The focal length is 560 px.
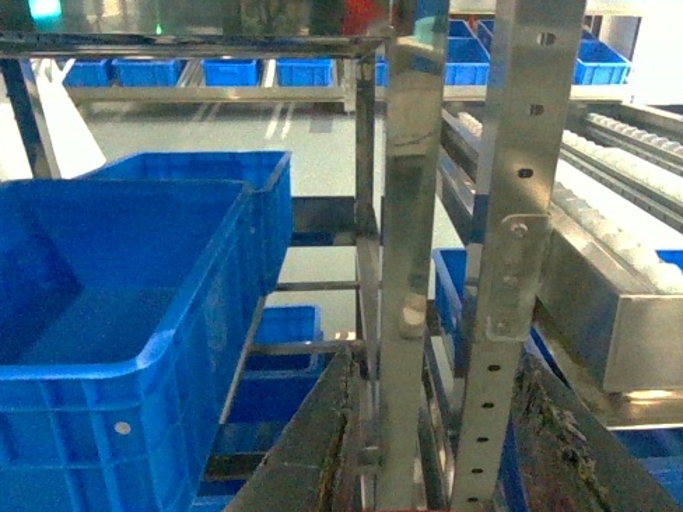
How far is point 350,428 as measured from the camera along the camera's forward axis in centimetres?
8.8

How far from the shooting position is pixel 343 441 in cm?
8.3

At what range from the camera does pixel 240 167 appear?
1.186 meters

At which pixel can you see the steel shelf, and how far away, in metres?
[543,60], 0.370 metres

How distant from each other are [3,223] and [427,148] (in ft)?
1.980

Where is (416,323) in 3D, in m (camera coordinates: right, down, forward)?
(0.061, 0.056, 0.458)

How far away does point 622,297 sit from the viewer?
0.329 meters

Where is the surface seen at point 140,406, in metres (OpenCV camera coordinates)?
(-0.129, 0.097, 0.373)

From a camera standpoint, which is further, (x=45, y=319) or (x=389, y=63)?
(x=45, y=319)

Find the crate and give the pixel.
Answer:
[69,356]

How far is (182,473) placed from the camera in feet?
1.442

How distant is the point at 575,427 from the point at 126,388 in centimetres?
33.6

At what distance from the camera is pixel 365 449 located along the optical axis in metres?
0.541

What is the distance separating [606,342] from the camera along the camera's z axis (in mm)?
348

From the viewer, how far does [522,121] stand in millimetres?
392

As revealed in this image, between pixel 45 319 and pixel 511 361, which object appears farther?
pixel 45 319

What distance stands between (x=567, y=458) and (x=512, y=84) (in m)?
0.351

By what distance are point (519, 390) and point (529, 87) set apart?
0.332 meters
